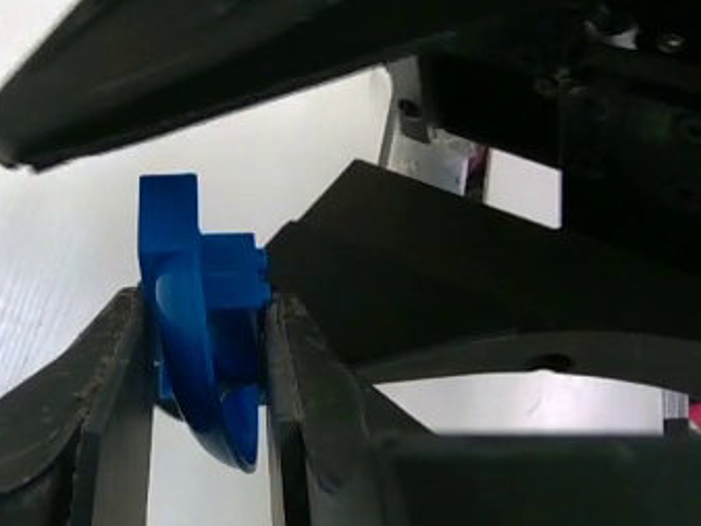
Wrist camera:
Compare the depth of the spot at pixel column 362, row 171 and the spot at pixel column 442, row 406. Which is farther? The spot at pixel column 442, row 406.
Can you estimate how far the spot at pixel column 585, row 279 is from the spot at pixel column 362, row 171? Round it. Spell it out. Six centimetres.
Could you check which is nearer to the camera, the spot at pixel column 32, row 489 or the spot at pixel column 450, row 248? The spot at pixel column 32, row 489.
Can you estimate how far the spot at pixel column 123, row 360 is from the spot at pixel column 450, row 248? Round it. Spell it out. Nine centimetres.
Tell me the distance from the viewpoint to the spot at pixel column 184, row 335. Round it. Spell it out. Thirteen centimetres.
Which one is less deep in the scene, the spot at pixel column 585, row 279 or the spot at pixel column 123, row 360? The spot at pixel column 123, row 360.
